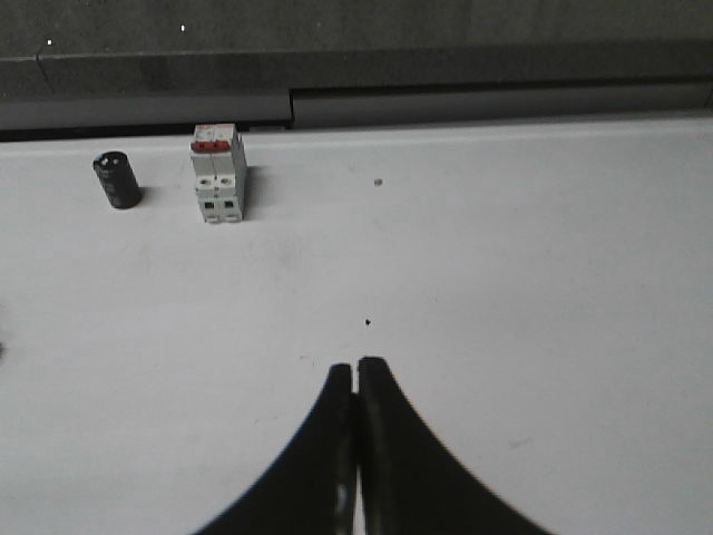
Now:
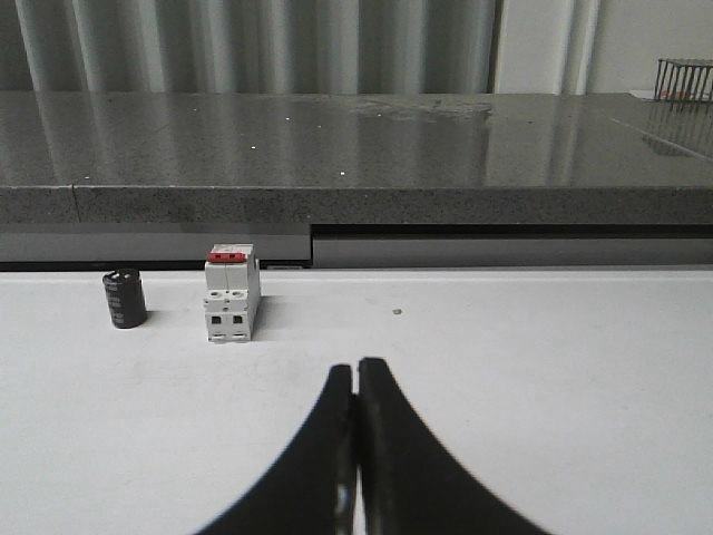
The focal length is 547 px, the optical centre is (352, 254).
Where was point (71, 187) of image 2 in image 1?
[36, 59]
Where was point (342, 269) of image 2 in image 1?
[324, 128]
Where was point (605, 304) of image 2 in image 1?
[574, 164]
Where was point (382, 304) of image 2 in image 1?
[364, 174]
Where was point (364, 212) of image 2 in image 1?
[344, 75]
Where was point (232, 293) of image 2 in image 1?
[220, 180]
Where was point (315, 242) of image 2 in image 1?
[295, 102]
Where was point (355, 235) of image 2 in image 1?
[336, 94]
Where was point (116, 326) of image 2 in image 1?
[114, 207]
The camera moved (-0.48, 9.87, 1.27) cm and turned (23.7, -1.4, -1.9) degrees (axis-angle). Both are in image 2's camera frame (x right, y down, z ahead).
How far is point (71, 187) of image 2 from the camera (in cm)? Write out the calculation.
Match in image 1: (36, 59)
Lens distortion: small
With the camera's turn undone = (36, 59) rotated by (-23.7, 1.4, 1.9) degrees = (74, 285)
Disparity in y = 285 - 187 = 98 px
Pixels from centre = 285 - 254 = 31 px
Depth = (focal length · move down - pixels from centre · move ahead) / disparity = (547 · 9.87 - 31 · 1.27) / 98 = (5398.89 - 39.37) / 98 = 5359.52 / 98 = 54.7 cm
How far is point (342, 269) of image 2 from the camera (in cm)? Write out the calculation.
Match in image 1: (324, 128)
Lens distortion: small
With the camera's turn undone = (324, 128) rotated by (-23.7, 1.4, 1.9) degrees = (338, 357)
Disparity in y = 357 - 269 = 88 px
Pixels from centre = 357 - 254 = 103 px
Depth = (focal length · move down - pixels from centre · move ahead) / disparity = (547 · 9.87 - 103 · 1.27) / 88 = (5398.89 - 130.81) / 88 = 5268.08 / 88 = 59.9 cm
